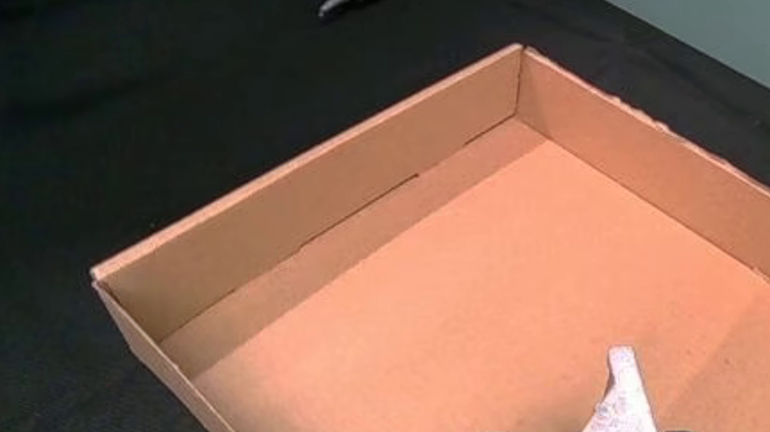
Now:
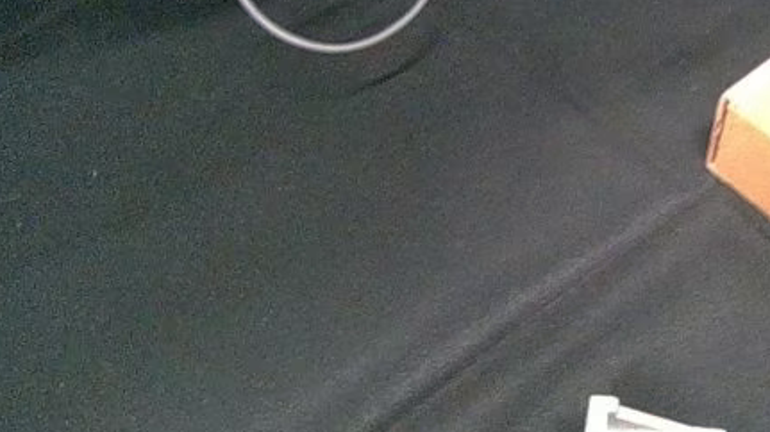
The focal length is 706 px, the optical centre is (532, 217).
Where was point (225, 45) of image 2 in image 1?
out of view
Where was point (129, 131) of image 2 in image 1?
out of view
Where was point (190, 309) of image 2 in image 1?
out of view
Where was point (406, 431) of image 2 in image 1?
out of view
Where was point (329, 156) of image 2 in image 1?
out of view
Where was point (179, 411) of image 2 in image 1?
out of view
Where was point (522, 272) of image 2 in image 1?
out of view
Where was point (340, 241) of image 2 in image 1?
out of view
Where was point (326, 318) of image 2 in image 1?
out of view
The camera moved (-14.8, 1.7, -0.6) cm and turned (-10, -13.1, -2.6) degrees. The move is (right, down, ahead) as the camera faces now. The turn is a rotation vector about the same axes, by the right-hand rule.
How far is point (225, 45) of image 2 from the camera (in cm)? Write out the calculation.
Same point in image 1: out of view, so can't triangulate
Depth ~ 31.6 cm
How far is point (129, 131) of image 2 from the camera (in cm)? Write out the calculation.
Same point in image 1: out of view, so can't triangulate
Depth ~ 29.1 cm
